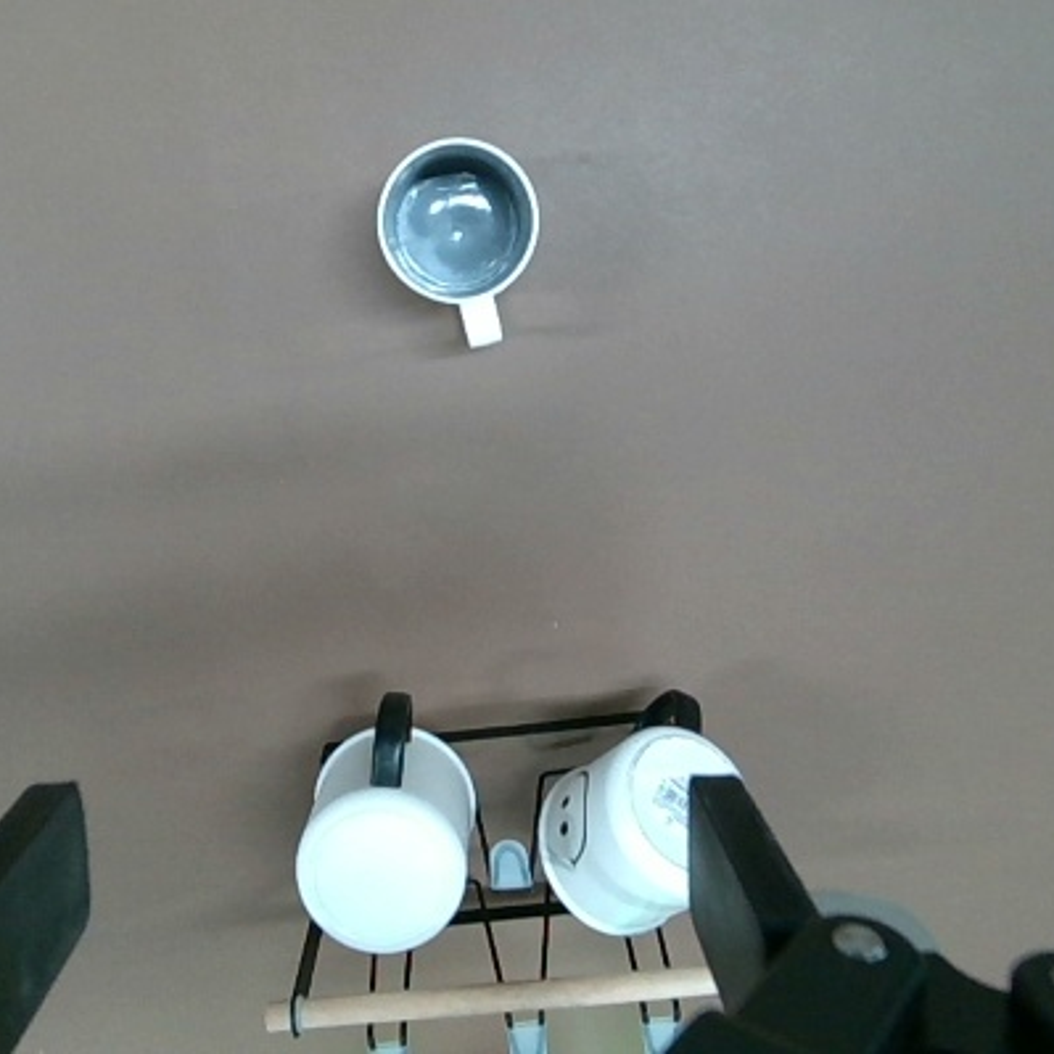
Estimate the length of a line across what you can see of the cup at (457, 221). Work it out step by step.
Real size ≈ 9.1 cm
Endpoints: (429, 297), (486, 144)
Size in the image = √((486 - 429)² + (297 - 144)²) = 163 px
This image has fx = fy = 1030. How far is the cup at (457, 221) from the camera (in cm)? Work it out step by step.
Distance from the camera = focal length × real size / size in the image = 1030 × 9.1 / 163 = 57.5 cm
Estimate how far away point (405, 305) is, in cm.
61.6
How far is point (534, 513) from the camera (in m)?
0.63
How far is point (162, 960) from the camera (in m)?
0.69
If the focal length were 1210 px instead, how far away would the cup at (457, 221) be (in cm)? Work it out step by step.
Distance from the camera = focal length × real size / size in the image = 1210 × 9.1 / 163 = 67.6 cm
